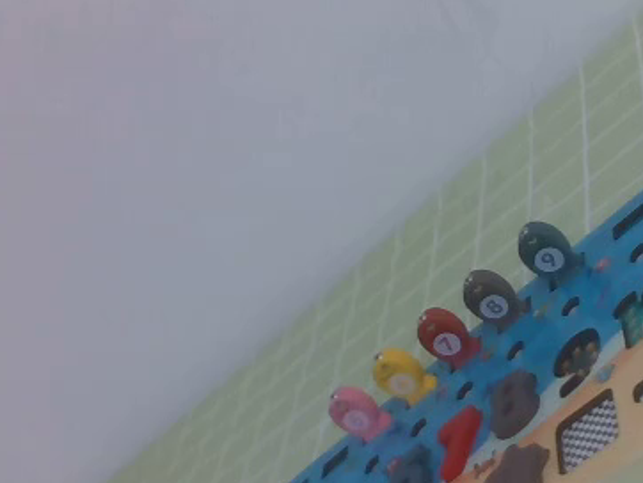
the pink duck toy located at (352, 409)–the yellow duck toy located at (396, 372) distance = 1.6 inches.
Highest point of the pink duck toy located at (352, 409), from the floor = 1.4 inches.
